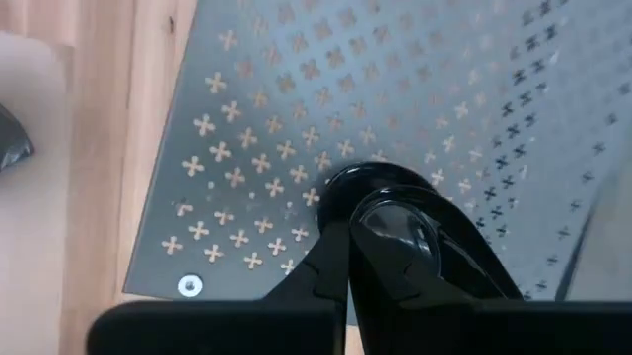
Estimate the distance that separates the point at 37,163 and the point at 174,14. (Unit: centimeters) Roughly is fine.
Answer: Approximately 14 cm.
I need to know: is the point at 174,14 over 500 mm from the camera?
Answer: No.
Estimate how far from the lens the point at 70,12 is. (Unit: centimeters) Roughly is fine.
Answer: Roughly 22 cm.
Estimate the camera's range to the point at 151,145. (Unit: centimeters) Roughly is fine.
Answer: Around 24 cm.
